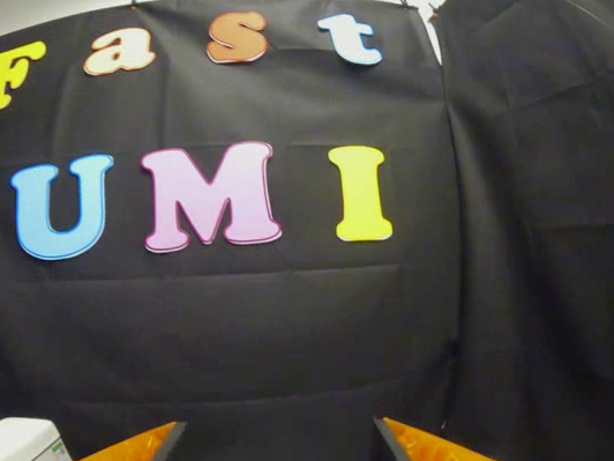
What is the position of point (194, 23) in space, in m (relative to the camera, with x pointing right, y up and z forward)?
(-0.394, 0.890, 1.161)

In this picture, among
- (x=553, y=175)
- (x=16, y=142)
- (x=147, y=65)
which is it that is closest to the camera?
(x=553, y=175)

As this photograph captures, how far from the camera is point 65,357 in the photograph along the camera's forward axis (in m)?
0.818

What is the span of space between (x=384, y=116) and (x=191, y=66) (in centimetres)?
66.1

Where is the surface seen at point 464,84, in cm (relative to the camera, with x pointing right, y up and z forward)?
(54.9, 59.2, 115.5)

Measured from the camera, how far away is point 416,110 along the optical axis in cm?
121.0

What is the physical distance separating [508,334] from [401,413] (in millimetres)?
407

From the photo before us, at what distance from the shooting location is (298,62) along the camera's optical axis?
1178 mm

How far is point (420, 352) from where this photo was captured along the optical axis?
40.05 inches

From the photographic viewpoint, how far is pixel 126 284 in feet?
2.948

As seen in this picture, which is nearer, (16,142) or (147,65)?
(16,142)

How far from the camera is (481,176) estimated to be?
3.567 ft

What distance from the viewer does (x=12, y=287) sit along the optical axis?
82.9 centimetres

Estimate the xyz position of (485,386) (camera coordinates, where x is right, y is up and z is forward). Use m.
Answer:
(0.531, -0.503, 0.930)

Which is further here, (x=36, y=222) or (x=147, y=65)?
(x=147, y=65)

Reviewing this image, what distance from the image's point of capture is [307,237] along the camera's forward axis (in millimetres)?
1021

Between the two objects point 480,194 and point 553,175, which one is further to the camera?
point 480,194

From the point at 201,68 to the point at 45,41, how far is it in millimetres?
747

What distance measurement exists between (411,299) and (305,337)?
13.12 inches

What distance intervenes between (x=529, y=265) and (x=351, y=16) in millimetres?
1227

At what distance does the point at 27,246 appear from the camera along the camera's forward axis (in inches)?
34.25

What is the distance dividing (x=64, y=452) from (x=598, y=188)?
50.05 inches

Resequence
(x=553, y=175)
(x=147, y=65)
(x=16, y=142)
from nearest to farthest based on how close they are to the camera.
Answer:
(x=553, y=175) < (x=16, y=142) < (x=147, y=65)
